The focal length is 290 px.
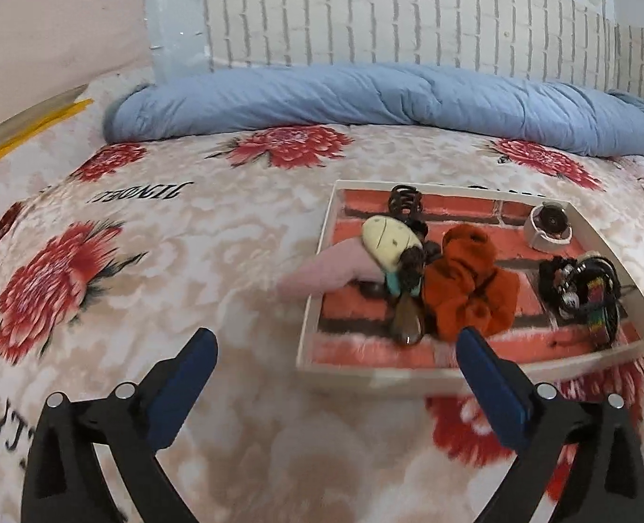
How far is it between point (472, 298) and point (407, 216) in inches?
4.51

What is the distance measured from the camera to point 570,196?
0.346 meters

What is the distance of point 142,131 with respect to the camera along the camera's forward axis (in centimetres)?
69.8

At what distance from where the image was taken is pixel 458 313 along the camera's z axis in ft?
0.582

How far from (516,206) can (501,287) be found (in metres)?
0.189

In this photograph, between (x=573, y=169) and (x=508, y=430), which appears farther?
(x=573, y=169)

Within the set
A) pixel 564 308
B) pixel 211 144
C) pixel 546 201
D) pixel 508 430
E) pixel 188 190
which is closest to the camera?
pixel 508 430

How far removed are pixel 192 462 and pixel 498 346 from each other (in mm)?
224

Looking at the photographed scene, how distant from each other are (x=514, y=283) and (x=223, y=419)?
228mm

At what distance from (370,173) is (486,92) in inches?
18.98

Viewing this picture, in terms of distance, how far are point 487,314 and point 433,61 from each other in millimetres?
1057

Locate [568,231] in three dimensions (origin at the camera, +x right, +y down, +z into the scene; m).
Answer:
(0.293, -0.032, 0.254)

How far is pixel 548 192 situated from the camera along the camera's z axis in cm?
36.5

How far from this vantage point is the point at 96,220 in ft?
1.222

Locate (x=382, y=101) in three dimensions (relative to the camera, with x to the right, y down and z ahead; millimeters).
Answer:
(139, -374, 600)

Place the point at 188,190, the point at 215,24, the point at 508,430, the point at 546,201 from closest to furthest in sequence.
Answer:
1. the point at 508,430
2. the point at 546,201
3. the point at 188,190
4. the point at 215,24

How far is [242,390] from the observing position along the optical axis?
0.175 metres

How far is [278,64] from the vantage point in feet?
3.001

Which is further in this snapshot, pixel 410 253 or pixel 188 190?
pixel 188 190

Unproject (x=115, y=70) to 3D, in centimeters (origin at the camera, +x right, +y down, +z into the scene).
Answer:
(-73.7, -64.9, 65.4)

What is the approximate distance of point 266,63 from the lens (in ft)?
2.998

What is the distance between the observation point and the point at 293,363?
190mm
